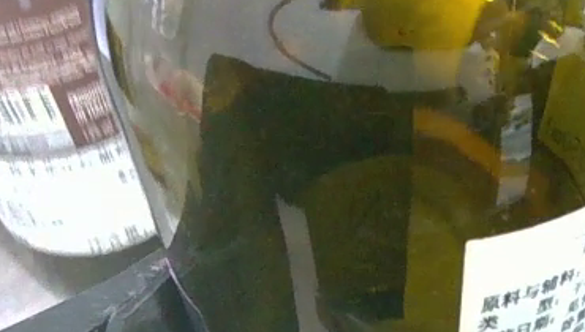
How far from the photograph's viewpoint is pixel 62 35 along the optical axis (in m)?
0.189

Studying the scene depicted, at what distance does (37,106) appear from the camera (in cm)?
20.2

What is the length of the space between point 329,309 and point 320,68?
0.094 feet

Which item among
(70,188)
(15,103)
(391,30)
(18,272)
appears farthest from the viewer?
(18,272)

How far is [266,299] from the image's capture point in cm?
7.8

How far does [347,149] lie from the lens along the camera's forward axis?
2.41 inches

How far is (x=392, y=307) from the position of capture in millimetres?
71

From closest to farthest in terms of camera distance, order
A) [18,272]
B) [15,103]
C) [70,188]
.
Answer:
[15,103], [70,188], [18,272]

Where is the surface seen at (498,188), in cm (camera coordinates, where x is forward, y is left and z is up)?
(6.1, -1.9, -0.2)

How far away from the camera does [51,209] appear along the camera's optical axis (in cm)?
23.1

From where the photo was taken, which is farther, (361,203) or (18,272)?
(18,272)

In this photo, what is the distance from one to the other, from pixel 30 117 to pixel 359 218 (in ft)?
0.524

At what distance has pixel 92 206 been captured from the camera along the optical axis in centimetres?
23.1

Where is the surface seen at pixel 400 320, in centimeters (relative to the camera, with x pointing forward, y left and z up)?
(7.2, -1.2, -1.6)

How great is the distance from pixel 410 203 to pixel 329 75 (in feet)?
0.047

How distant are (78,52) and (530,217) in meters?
0.156

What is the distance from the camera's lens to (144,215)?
9.54 inches

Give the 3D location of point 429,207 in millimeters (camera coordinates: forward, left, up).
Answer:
(63, -13, -4)

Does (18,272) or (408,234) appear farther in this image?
(18,272)

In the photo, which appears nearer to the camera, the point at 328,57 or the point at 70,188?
the point at 328,57

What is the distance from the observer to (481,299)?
0.229 feet
